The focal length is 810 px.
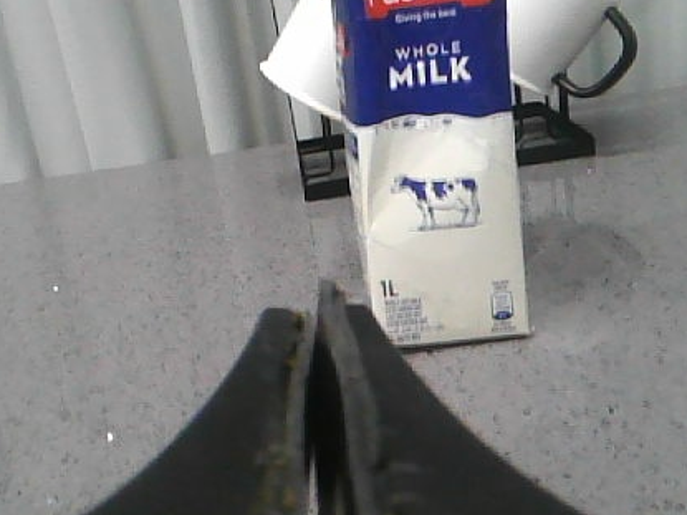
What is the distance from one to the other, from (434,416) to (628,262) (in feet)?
1.295

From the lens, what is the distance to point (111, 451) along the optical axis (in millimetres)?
360

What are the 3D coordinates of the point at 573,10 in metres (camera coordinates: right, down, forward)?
(0.157, -0.168, 0.548)

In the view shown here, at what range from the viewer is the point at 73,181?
30.26 inches

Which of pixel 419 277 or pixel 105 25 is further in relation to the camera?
pixel 105 25

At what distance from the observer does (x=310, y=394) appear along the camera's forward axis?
109 millimetres

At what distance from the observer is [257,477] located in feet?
0.248

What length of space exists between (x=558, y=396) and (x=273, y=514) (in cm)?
30.0

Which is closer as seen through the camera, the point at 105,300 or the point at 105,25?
the point at 105,300

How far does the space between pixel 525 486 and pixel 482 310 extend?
0.318 metres

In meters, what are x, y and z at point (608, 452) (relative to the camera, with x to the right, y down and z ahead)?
(0.098, 0.072, 0.317)

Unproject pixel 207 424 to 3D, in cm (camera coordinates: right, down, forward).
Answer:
(-1.4, 1.7, 8.5)

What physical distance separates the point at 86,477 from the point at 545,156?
1.383ft

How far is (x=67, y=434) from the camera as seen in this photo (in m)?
0.377

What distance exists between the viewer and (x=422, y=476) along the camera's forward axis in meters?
0.076

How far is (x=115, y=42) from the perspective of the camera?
749mm

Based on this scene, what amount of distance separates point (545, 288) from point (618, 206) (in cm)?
12.3

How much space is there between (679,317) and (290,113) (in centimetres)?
45.5

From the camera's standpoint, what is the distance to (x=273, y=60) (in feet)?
1.876

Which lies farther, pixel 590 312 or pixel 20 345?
pixel 20 345

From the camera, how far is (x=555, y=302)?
426 mm

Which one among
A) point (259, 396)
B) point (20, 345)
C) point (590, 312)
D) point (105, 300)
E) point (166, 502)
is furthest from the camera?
point (105, 300)

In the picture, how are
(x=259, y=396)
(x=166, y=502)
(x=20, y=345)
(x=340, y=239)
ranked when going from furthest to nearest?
(x=340, y=239), (x=20, y=345), (x=259, y=396), (x=166, y=502)
